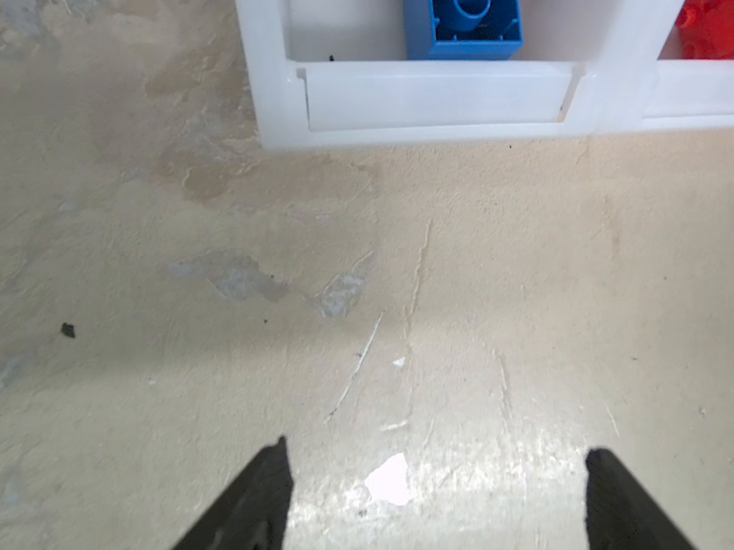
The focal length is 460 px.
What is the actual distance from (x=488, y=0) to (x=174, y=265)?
14.0 centimetres

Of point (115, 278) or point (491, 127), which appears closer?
point (491, 127)

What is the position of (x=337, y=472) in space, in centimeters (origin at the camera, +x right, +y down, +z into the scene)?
(-0.9, 6.8, 18.8)

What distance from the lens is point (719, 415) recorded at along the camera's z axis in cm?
20.1

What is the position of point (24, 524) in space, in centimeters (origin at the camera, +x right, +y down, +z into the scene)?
(-10.7, 7.3, 18.0)

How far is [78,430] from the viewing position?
7.10 inches

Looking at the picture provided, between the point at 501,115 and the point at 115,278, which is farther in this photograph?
the point at 115,278

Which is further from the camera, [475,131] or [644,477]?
[644,477]

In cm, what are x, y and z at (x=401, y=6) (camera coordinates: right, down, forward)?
(1.4, -10.3, 17.9)

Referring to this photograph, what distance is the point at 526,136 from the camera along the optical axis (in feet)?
0.513

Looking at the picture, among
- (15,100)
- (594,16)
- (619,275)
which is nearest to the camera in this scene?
(594,16)

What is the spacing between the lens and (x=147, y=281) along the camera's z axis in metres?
0.180

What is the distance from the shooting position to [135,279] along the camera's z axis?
17.9cm

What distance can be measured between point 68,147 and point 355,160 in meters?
0.098

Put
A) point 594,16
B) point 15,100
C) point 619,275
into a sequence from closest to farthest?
point 594,16, point 15,100, point 619,275

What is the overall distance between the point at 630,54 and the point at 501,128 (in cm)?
4.8

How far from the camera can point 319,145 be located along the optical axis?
0.497ft

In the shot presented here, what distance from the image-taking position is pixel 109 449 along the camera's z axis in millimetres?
181

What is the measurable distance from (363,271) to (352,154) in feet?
0.143

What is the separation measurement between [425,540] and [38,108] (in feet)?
0.665

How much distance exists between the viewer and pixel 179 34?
0.176 m

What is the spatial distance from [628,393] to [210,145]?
0.650ft

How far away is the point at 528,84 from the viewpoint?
144 mm
